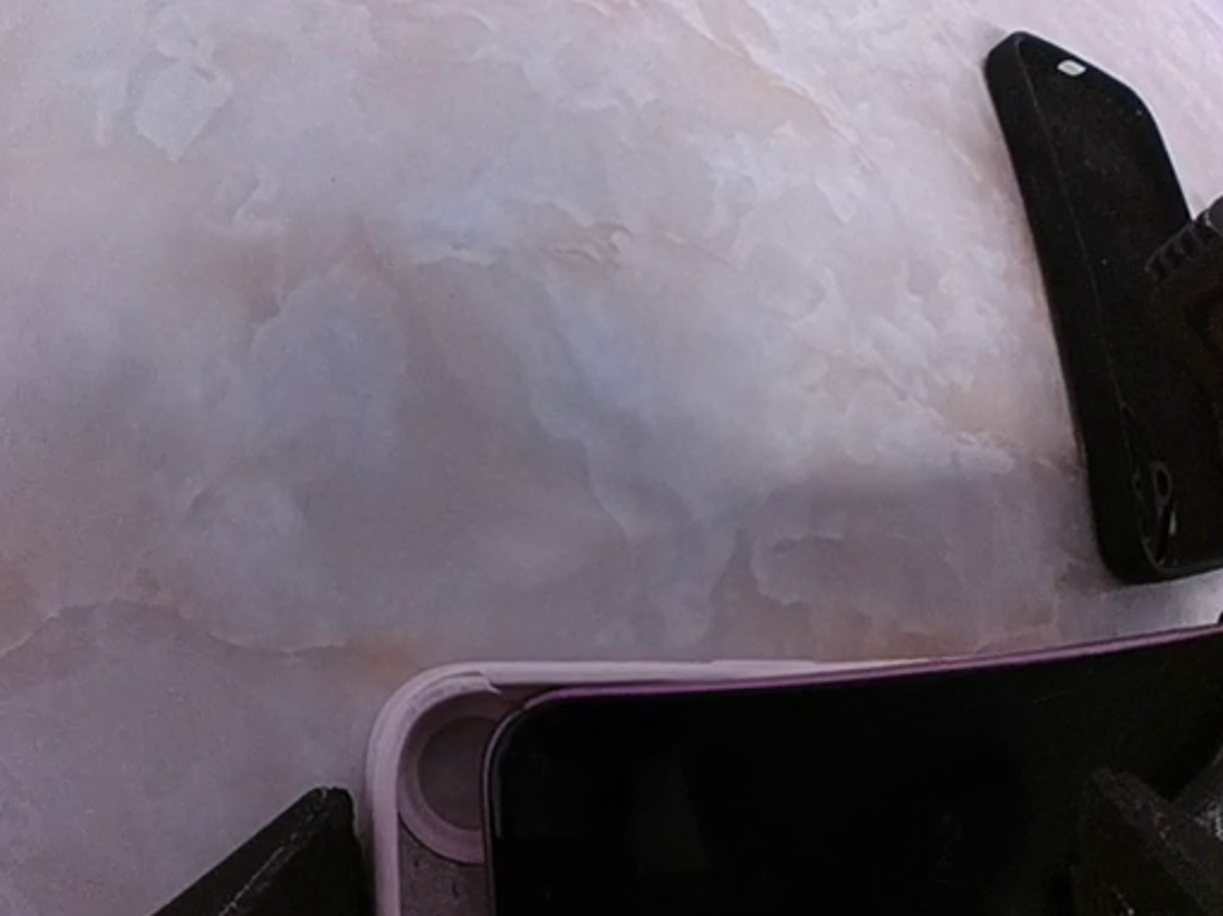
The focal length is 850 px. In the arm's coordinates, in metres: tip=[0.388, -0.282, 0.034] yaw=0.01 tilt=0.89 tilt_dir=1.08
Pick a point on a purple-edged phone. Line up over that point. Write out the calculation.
Purple-edged phone: at (842, 833)
Spot straight below the gripper: (702, 834)
Gap right in the image ≈ 0.018 m
Gap up in the image ≈ -0.001 m
Image right, in the arm's axes = (cos(yaw), sin(yaw)) = (cos(0.01), sin(0.01)) = (1.000, 0.010)
Image up, in the arm's axes = (-sin(yaw), cos(yaw)) = (-0.010, 1.000)
Move = gap right · image right + gap up · image up = 0.018 · (1.000, 0.010) + (-0.001) · (-0.010, 1.000) = (0.018, -0.001) m
Goal = tip + move = (0.388, -0.282) + (0.018, -0.001) = (0.406, -0.283) m
Distance to move = √(0.018² + (-0.001)²) = 0.018 m
Lined up before moving (within 0.02 m)? 0.018 < 0.02, so yes
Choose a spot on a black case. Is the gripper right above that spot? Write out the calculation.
Black case: at (1169, 473)
Spot straight below the gripper: (702, 834)
Gap right in the image ≈ 0.147 m
Gap up in the image ≈ 0.064 m
Image right, in the arm's axes = (cos(yaw), sin(yaw)) = (cos(0.01), sin(0.01)) = (1.000, 0.010)
Image up, in the arm's axes = (-sin(yaw), cos(yaw)) = (-0.010, 1.000)
Move = gap right · image right + gap up · image up = 0.147 · (1.000, 0.010) + 0.064 · (-0.010, 1.000) = (0.146, 0.065) m
Goal = tip + move = (0.388, -0.282) + (0.146, 0.065) = (0.534, -0.217) m
Distance to move = √(0.146² + 0.065²) = 0.160 m
Lined up (within 0.02 m)? 0.160 ≥ 0.02, so no
